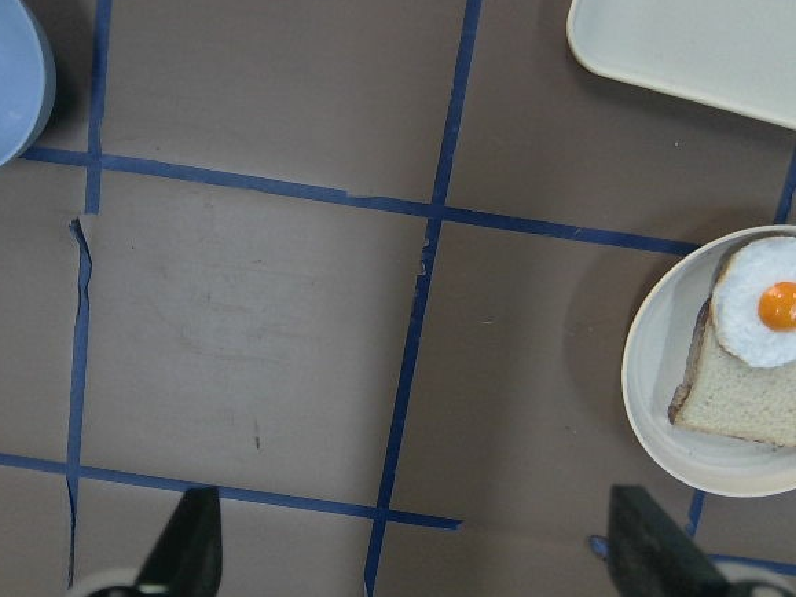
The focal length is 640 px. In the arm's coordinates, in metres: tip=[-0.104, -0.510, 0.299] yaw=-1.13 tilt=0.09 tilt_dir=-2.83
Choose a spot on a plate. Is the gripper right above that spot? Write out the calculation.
Plate: at (718, 464)
Where the gripper would land: (381, 270)
Error right in the image ≈ 0.250 m
Error up in the image ≈ -0.149 m
Image right, in the arm's axes = (cos(yaw), sin(yaw)) = (cos(-1.13), sin(-1.13)) = (0.427, -0.904)
Image up, in the arm's axes = (-sin(yaw), cos(yaw)) = (0.904, 0.427)
Move = error right × image right + error up × image up = 0.250 × (0.427, -0.904) + (-0.149) × (0.904, 0.427) = (-0.028, -0.290) m
New position = tip + move = (-0.104, -0.510) + (-0.028, -0.290) = (-0.132, -0.800) m
Distance to move = √((-0.028)² + (-0.290)²) = 0.291 m
Lined up (within 0.02 m)? 0.291 ≥ 0.02, so no
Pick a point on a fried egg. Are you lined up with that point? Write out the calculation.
Fried egg: at (755, 292)
Where the gripper would land: (381, 270)
Error right in the image ≈ 0.251 m
Error up in the image ≈ -0.012 m
Image right, in the arm's axes = (cos(yaw), sin(yaw)) = (cos(-1.13), sin(-1.13)) = (0.427, -0.904)
Image up, in the arm's axes = (-sin(yaw), cos(yaw)) = (0.904, 0.427)
Move = error right × image right + error up × image up = 0.251 × (0.427, -0.904) + (-0.012) × (0.904, 0.427) = (0.096, -0.232) m
New position = tip + move = (-0.104, -0.510) + (0.096, -0.232) = (-0.008, -0.742) m
Distance to move = √(0.096² + (-0.232)²) = 0.251 m
Lined up (within 0.02 m)? 0.251 ≥ 0.02, so no
